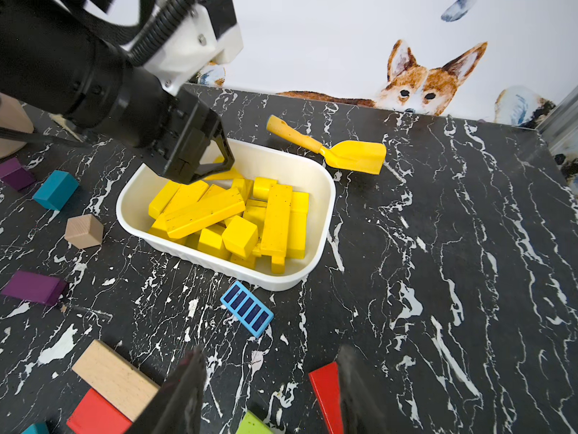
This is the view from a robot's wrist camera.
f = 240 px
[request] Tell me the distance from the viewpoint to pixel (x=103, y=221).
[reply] I'd say 32.8 cm.
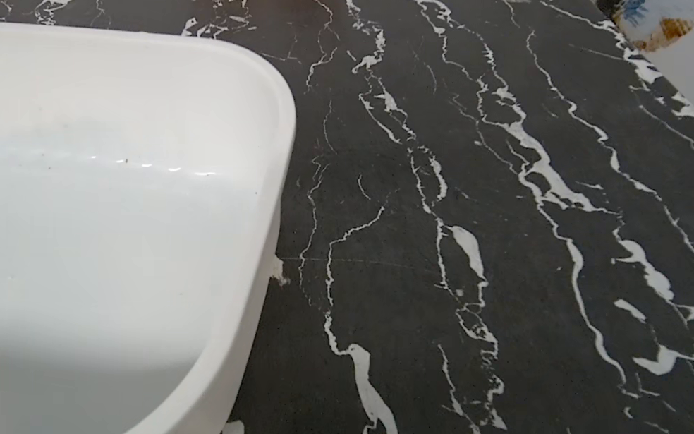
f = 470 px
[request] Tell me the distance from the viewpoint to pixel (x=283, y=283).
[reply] I'd say 19.8 cm.
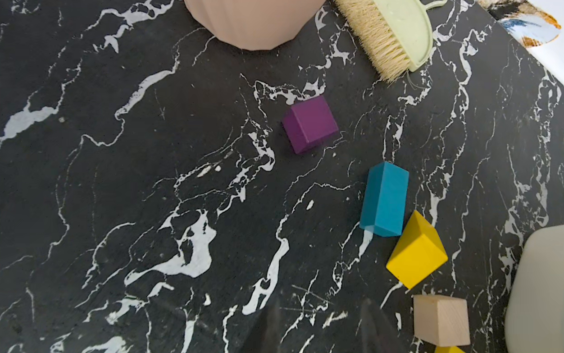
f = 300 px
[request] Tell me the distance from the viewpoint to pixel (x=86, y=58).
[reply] I'd say 22.2 cm.
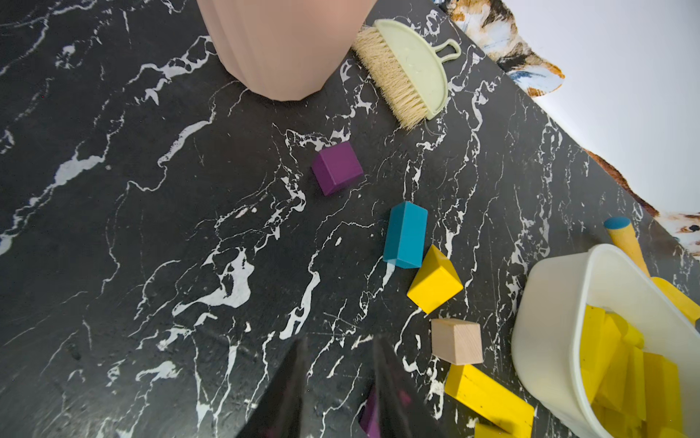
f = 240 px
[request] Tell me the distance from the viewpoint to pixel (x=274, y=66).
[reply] I'd say 17.4 cm.
